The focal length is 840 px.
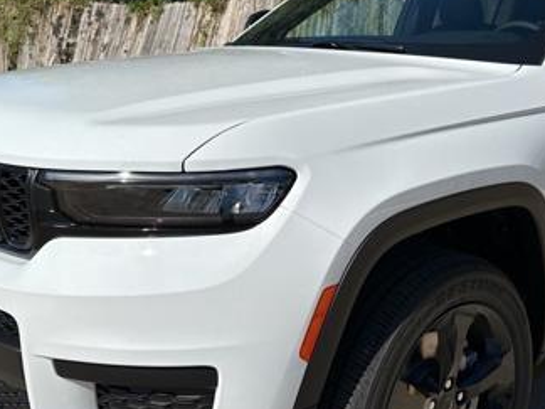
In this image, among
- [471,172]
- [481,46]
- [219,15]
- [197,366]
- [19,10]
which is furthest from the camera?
[19,10]

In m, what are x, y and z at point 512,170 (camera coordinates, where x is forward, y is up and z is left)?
(2.28, 0.09, -0.67)

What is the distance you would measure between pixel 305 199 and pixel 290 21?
2030mm

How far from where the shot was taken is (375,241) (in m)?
1.97

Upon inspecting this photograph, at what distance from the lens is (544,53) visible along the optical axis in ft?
8.56

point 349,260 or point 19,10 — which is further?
point 19,10

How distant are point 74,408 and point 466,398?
1084 mm

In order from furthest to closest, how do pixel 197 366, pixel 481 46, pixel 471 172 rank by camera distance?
1. pixel 481 46
2. pixel 471 172
3. pixel 197 366

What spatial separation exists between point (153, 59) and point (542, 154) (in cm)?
151

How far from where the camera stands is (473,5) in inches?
120

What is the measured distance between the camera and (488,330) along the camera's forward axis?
7.92 feet

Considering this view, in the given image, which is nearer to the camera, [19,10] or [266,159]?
[266,159]

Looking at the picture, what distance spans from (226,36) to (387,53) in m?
8.29

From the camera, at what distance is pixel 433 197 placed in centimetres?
209

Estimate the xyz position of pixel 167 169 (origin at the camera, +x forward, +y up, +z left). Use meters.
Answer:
(1.83, 0.08, 0.22)

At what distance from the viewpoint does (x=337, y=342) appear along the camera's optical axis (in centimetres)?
195

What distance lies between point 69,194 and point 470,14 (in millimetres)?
1762

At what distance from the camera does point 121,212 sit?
1.88 metres

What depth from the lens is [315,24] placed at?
3.58 meters

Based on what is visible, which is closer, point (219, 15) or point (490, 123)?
point (490, 123)

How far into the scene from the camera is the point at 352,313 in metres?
2.09

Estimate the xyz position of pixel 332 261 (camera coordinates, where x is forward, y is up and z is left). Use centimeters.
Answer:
(188, -13, -14)

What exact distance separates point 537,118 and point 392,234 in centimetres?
72
